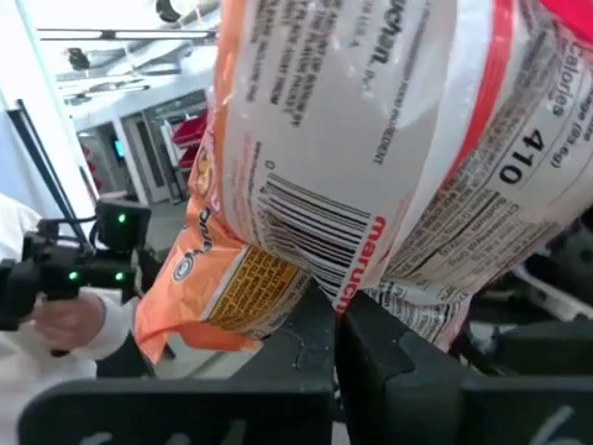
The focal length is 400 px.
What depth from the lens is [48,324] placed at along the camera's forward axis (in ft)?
1.281

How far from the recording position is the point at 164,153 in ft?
14.711

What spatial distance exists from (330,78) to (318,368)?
0.166 feet

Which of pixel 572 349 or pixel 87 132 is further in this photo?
pixel 87 132

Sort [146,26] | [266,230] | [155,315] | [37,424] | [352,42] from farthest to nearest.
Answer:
[146,26] → [155,315] → [266,230] → [352,42] → [37,424]

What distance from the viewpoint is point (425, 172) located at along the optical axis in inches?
3.09

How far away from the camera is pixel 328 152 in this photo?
0.258 ft

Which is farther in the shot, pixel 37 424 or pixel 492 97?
pixel 492 97

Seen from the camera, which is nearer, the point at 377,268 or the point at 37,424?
the point at 37,424

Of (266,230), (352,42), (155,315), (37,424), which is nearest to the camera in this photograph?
(37,424)

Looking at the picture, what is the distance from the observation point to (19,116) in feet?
7.641

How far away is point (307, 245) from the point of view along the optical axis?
90 mm

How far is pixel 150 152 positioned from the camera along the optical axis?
4.439 meters

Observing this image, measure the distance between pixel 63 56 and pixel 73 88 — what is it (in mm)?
315

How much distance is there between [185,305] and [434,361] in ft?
0.239

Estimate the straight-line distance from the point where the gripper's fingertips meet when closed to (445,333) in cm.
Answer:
3.6

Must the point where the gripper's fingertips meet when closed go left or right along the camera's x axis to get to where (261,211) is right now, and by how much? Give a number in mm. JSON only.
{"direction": "left", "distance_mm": 18}

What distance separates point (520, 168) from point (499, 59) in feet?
0.085

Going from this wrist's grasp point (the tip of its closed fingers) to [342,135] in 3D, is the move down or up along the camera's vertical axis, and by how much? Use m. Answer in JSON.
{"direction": "up", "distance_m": 0.036}

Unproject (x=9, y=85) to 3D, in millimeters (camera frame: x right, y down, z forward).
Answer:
(-1711, -813, 2364)

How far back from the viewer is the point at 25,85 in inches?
96.31

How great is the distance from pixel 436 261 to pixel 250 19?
71 millimetres

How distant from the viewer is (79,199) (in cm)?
271.0

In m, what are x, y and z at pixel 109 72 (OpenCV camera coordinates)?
(-2.004, -1.608, 4.269)

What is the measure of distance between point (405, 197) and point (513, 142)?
0.089 feet

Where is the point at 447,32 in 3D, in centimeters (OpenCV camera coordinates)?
(2.7, -3.3, 7.0)

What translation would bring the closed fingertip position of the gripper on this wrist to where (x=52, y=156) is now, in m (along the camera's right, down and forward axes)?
(-1.580, -0.444, 2.449)
